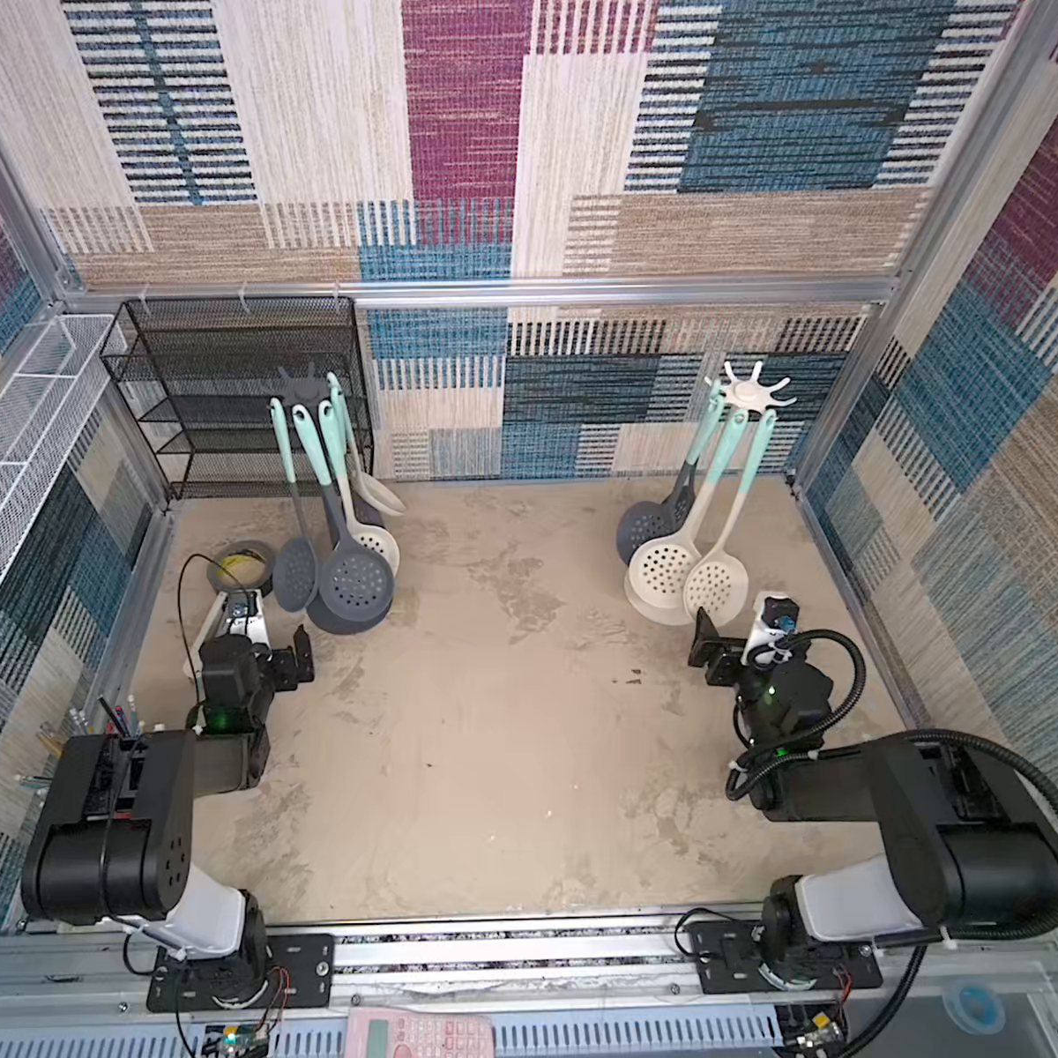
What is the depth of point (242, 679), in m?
0.741
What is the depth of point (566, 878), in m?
0.812
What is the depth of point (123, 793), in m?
0.517
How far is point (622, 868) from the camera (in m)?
0.818
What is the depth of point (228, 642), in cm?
75.9
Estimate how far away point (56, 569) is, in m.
0.947
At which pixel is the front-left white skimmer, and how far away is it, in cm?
(374, 545), 95.4 cm
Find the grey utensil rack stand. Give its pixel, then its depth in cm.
(306, 391), 76.2 cm
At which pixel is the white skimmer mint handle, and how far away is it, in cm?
(380, 495), 106.5 cm
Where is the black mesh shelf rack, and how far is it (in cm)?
(201, 372), 108.2 cm
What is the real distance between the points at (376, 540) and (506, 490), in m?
0.363
